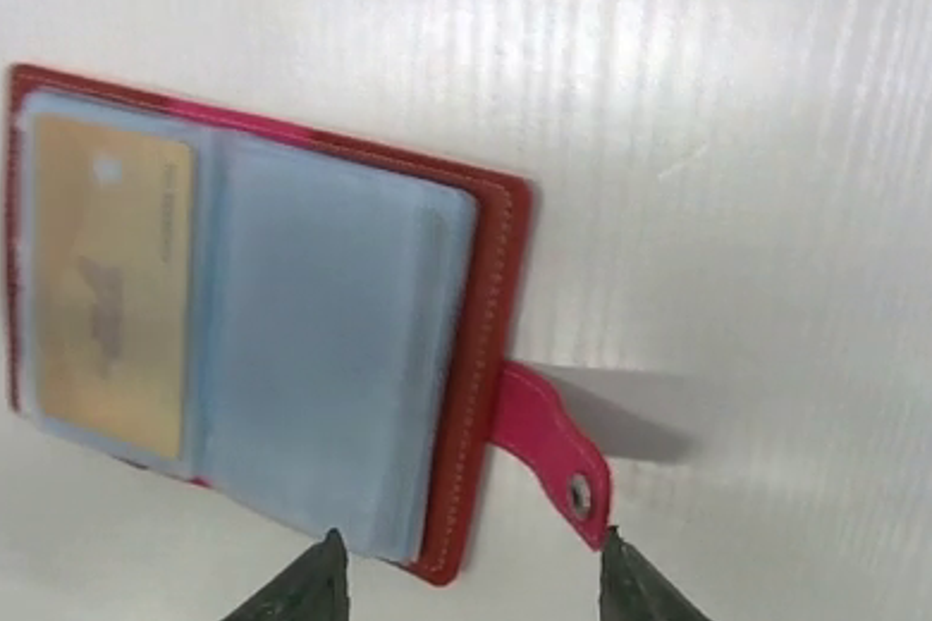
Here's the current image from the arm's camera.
In this frame rotated by 180 degrees, is the gold-orange credit card located at 113,187 to the right or left of the wallet? -> Right.
Name the side of the gold-orange credit card located at 113,187 where the wallet isn't, left or right. -> Left.
